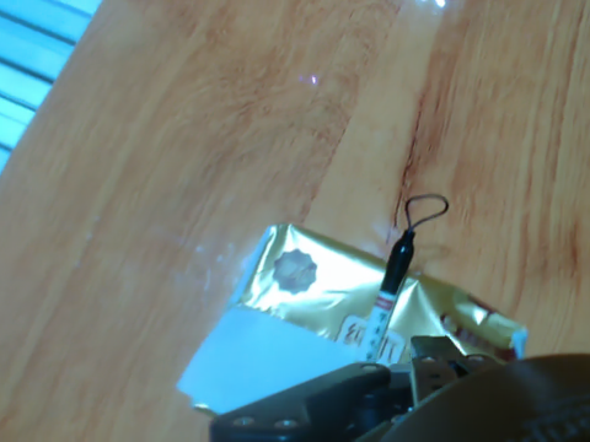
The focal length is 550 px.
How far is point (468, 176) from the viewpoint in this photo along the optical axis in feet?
0.967

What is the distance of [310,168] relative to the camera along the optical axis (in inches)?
12.03

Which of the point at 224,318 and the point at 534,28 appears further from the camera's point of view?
the point at 534,28

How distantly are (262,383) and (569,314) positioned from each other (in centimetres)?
15.9

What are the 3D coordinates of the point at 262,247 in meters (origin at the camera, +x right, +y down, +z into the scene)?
(-0.014, 0.011, 0.243)

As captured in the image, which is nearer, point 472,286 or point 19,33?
point 472,286

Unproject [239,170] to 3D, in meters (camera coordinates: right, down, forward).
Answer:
(-0.031, -0.028, 0.310)

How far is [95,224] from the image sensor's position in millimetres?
311

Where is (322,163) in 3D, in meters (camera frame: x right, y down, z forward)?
(0.015, -0.031, 0.305)

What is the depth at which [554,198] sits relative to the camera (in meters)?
0.287

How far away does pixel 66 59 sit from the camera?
0.339 m

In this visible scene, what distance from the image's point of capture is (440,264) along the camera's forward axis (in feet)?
0.938

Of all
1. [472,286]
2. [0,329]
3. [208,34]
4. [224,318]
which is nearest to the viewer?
[224,318]

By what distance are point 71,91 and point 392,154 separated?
0.612ft

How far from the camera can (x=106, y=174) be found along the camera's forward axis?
317 millimetres

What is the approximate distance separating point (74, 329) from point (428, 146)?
0.210 m

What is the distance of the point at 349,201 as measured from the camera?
0.299m

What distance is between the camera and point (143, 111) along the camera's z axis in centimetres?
32.4

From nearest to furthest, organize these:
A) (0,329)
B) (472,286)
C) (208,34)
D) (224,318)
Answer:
(224,318)
(472,286)
(0,329)
(208,34)

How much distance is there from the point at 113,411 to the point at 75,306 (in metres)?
0.058

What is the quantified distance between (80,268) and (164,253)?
0.045 meters

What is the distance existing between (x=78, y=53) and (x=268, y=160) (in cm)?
13.1
